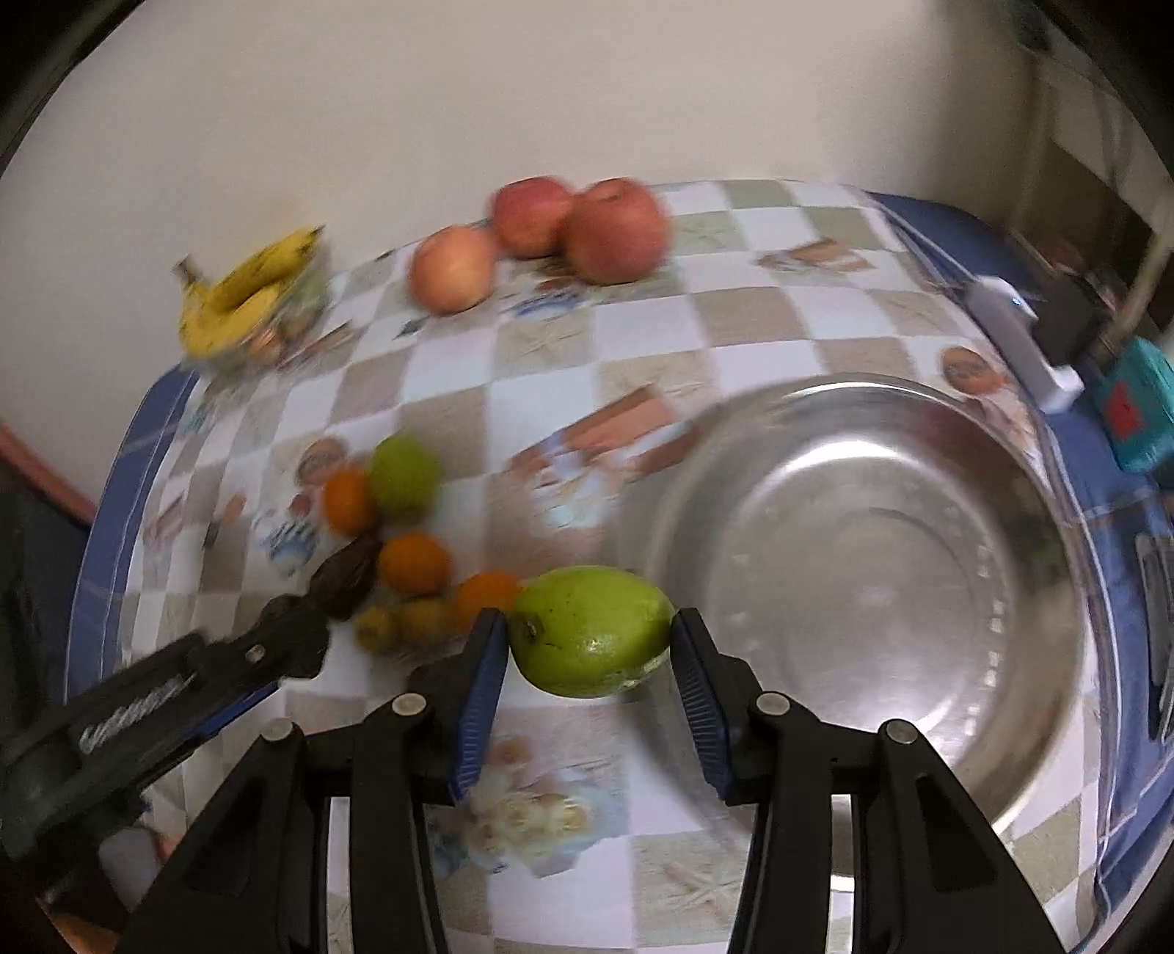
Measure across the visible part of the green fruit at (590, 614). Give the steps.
Real span ≈ 3.5 cm
Edges: (586, 696), (594, 566)
Span in the image = sqrt((594 - 586)^2 + (696 - 566)^2) = 130 px
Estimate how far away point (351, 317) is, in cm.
36.3
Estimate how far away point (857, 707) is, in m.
0.157
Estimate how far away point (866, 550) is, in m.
0.186
